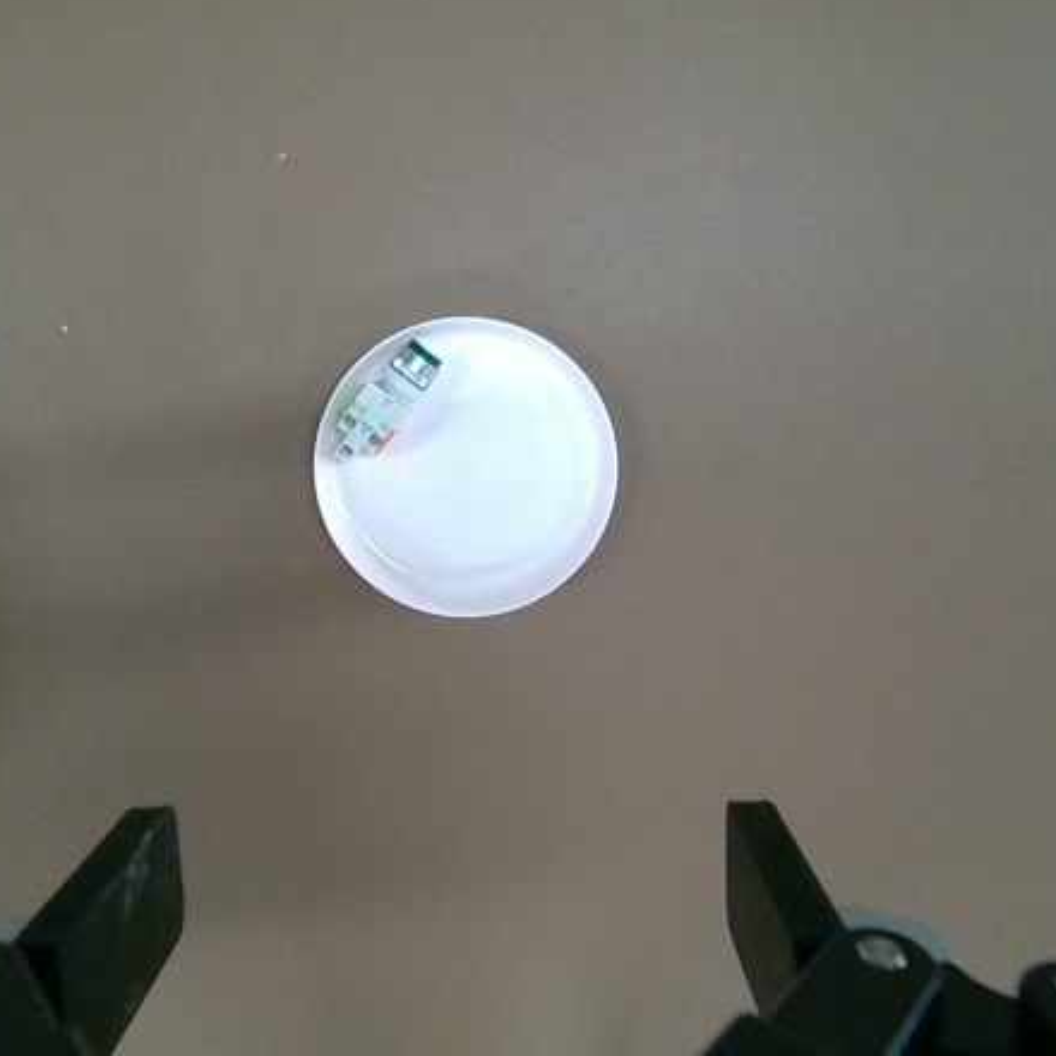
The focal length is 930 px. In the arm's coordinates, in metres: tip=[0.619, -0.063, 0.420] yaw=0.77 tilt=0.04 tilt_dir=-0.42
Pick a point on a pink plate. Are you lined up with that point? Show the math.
Pink plate: pixel (510, 507)
Where the gripper would land: (480, 476)
Error right in the picture ~ 0.019 m
Error up in the picture ~ -0.020 m
Picture right, in the arm's axes = (cos(yaw), sin(yaw)) = (cos(0.77), sin(0.77)) = (0.718, 0.696)
Picture up, in the arm's axes = (-sin(yaw), cos(yaw)) = (-0.696, 0.718)
Move = error right * picture right + error up * picture up = 0.019 * (0.718, 0.696) + (-0.020) * (-0.696, 0.718) = (0.028, -0.001) m
Target = tip + move = (0.619, -0.063) + (0.028, -0.001) = (0.647, -0.064) m
Distance to move = sqrt(0.028**2 + (-0.001)**2) = 0.028 m
Lined up (within 0.02 m)? 0.028 >= 0.02, so no
